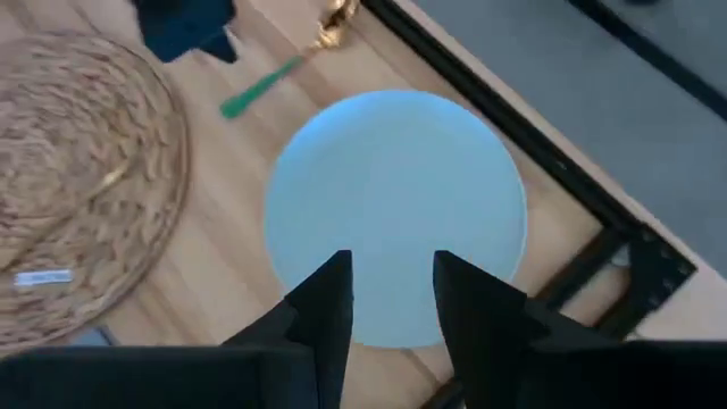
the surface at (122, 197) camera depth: 40.2 cm
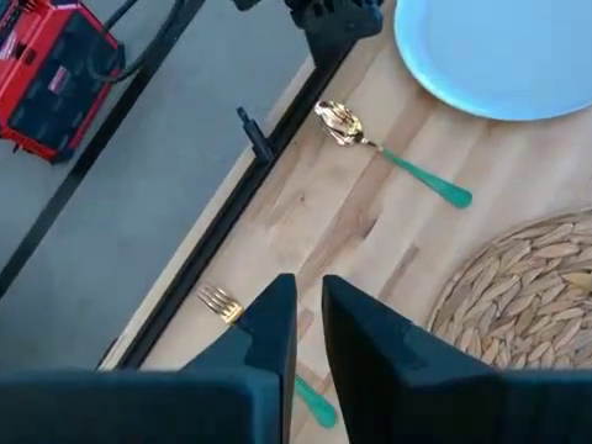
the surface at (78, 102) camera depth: 147.4 cm
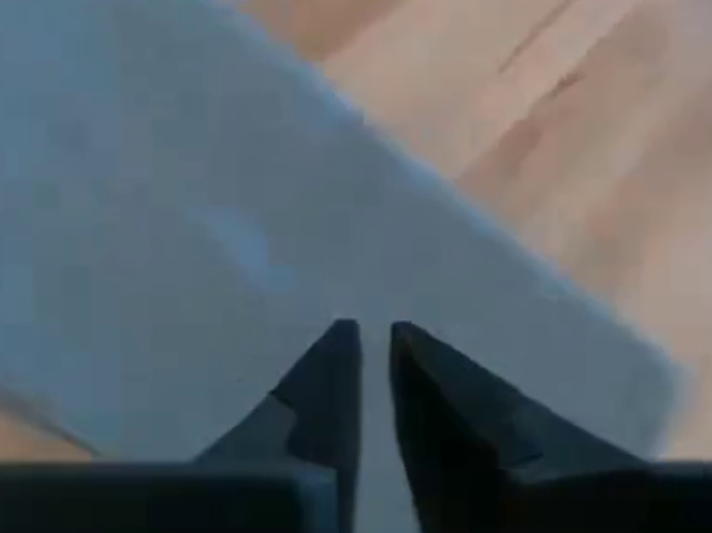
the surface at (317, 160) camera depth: 17.4 cm
